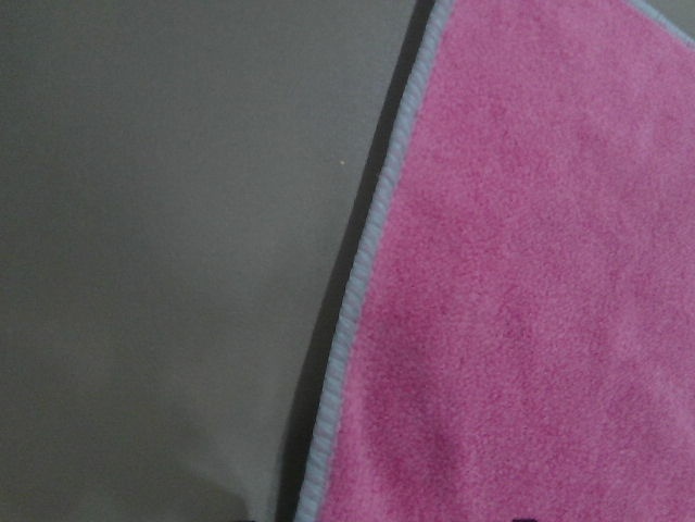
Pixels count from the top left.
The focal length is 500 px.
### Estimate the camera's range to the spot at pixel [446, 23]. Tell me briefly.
Maybe 176 millimetres.

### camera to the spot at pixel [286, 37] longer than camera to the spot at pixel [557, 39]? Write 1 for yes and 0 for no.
0

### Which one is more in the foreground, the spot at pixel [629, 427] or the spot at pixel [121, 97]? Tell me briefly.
The spot at pixel [121, 97], I think.

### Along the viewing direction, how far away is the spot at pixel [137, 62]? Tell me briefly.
About 141 millimetres from the camera.

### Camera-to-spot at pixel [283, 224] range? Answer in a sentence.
It's 154 millimetres away.

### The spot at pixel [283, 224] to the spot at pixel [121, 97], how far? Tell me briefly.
About 57 millimetres.

